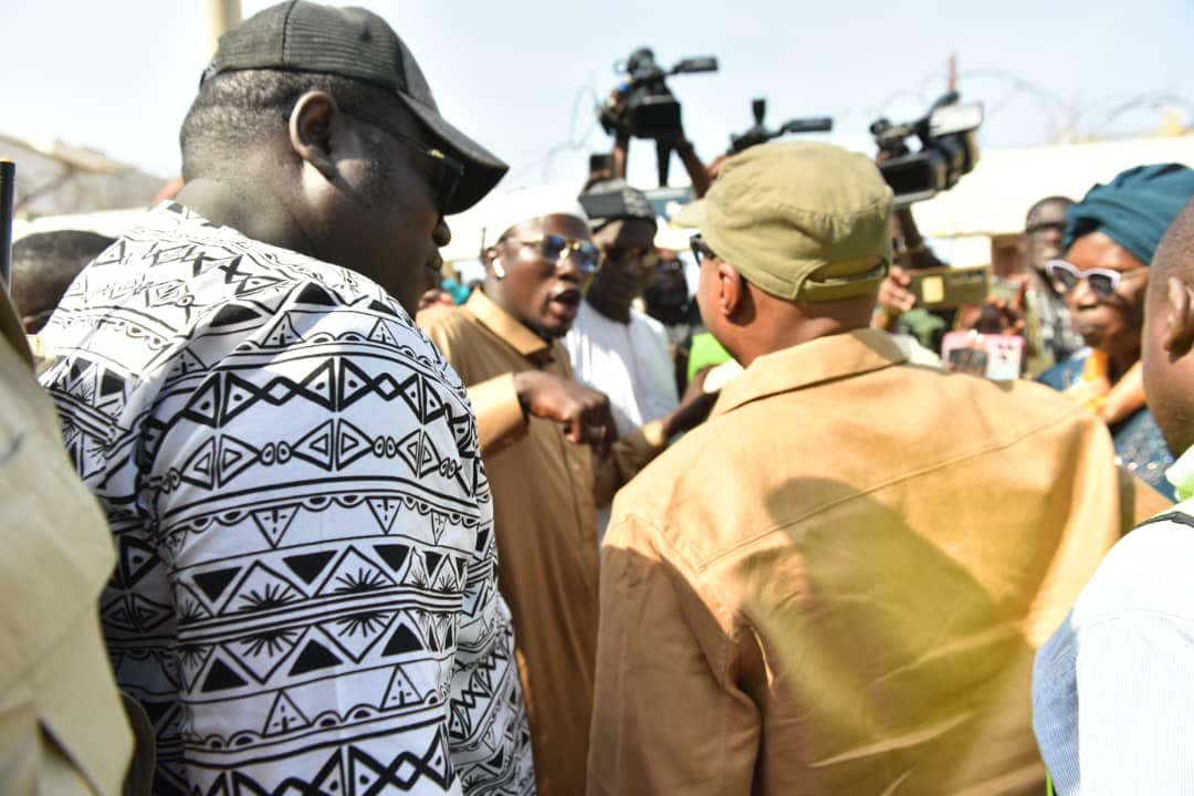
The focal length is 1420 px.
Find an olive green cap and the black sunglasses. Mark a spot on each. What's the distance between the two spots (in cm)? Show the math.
Olive green cap: at (800, 220), depth ~ 165.6 cm
Black sunglasses: at (431, 164), depth ~ 141.8 cm
Difference in the image plane ~ 40.3 cm
Depth difference = 165.6 - 141.8 = 23.8 cm
Total distance = sqrt(difference in the image plane**2 + depth difference**2) = sqrt(40.3**2 + 23.8**2) = 46.8 cm
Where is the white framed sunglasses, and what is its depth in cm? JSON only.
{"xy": [563, 250], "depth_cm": 254.3}
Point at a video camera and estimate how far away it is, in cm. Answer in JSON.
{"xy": [647, 96], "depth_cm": 346.9}
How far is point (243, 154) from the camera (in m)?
1.363
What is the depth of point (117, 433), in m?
1.210
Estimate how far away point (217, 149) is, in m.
1.375
